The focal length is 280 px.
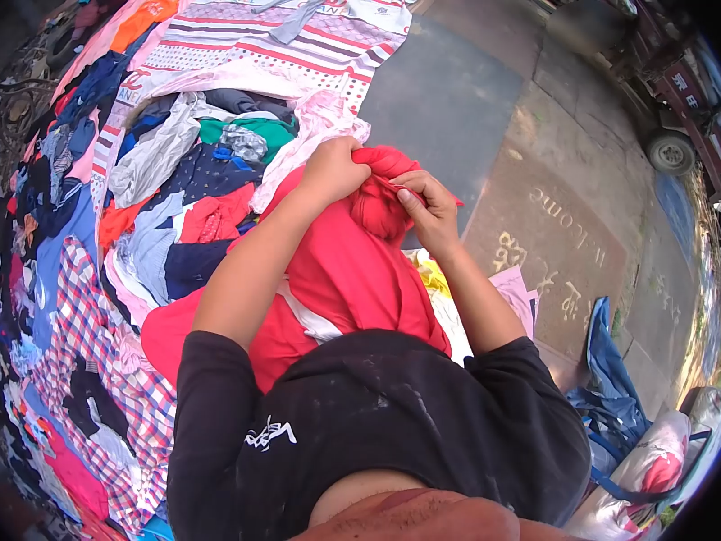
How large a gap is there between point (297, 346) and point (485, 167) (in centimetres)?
91.5

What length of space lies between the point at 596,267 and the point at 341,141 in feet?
4.224

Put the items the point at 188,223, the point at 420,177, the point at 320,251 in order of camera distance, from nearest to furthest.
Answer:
the point at 420,177 → the point at 320,251 → the point at 188,223

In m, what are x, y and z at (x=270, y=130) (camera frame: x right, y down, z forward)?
(-0.260, -0.412, 0.708)

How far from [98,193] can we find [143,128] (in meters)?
0.457

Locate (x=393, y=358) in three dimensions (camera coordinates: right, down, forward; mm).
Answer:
(42, 108, 329)

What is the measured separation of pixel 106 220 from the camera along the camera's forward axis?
0.669 m

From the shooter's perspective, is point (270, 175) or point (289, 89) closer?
point (270, 175)

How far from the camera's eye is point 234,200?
637 mm

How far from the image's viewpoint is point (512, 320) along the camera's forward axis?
0.387 meters

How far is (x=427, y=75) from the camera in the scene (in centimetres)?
87.8

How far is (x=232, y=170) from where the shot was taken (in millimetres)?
640

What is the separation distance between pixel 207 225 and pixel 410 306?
528 mm

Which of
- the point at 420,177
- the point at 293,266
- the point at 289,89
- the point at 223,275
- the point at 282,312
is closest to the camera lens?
the point at 223,275

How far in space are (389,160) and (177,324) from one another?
0.479 metres

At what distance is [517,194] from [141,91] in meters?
1.807

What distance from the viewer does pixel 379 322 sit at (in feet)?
1.535

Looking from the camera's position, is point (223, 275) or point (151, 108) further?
point (151, 108)

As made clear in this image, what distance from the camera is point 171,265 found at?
61.7 cm

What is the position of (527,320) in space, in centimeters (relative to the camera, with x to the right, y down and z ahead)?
(64.3, 19.6, 91.0)

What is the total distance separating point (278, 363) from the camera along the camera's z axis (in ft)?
1.535

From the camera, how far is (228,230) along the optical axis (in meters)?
0.635

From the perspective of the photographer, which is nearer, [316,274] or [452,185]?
[316,274]
